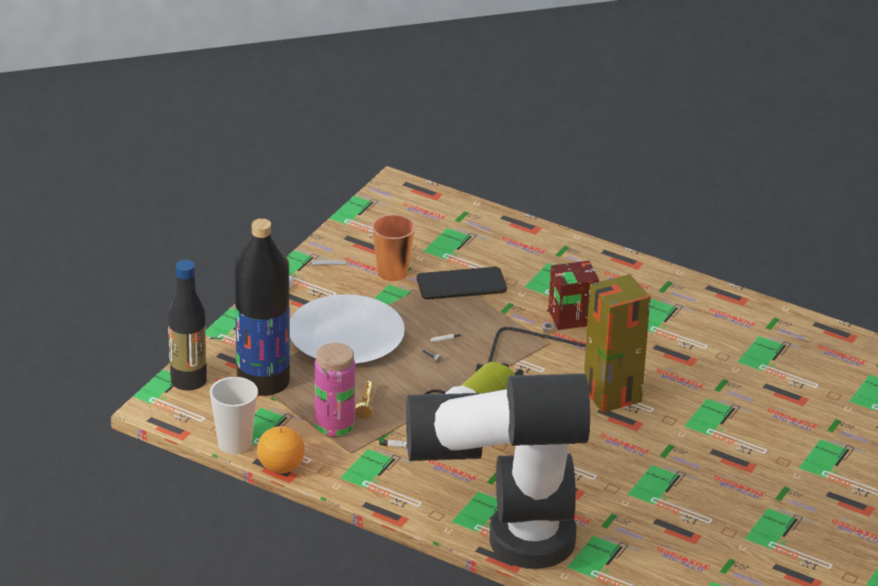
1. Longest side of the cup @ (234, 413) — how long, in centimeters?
~12 cm
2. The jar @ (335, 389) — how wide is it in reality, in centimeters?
~6 cm
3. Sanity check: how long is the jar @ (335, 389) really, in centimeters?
~16 cm
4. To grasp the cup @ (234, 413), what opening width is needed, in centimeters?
~6 cm
